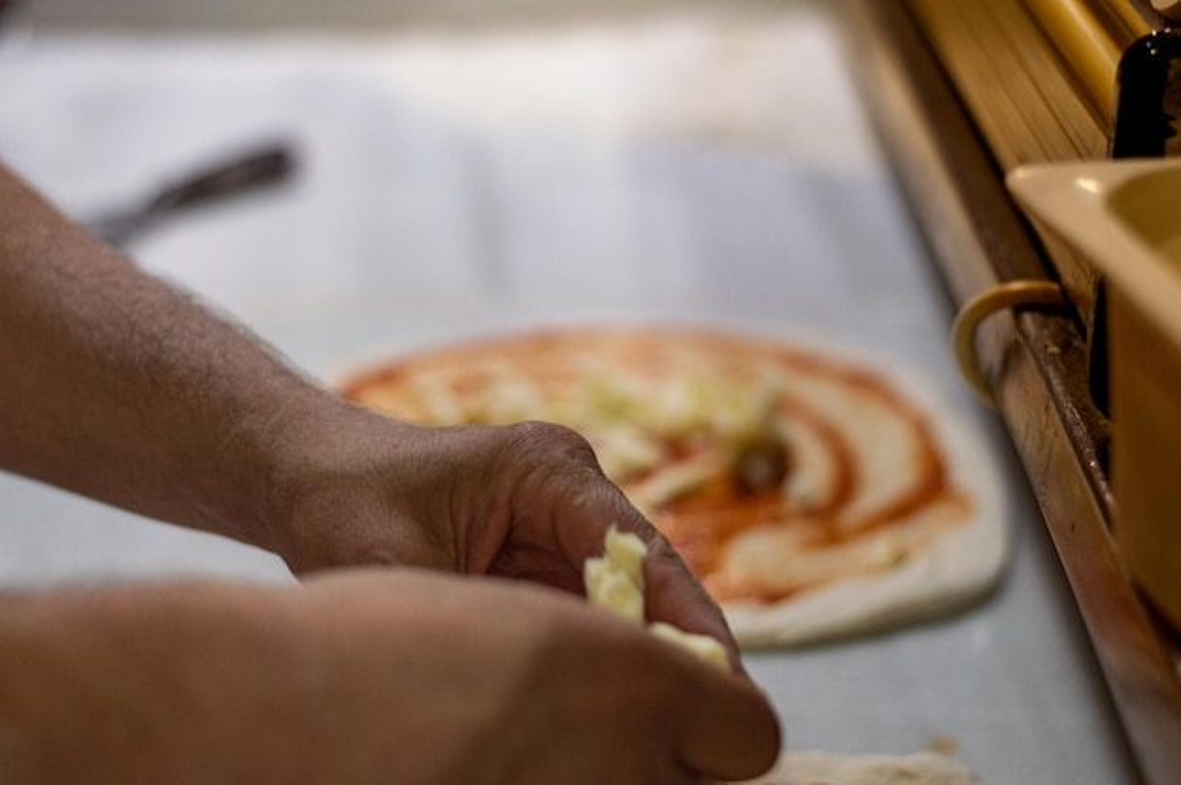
What depth would a depth sensor at the camera report for the pile of cheese in hand? (in centimeters) A rough figure will do. Tell me briefly.
=> Close to 73 centimeters.
how long the raw pizza base at column 855, row 593 is? (in centimeters) A rough figure will do. Tell me briefly.
=> Somewhere around 29 centimeters.
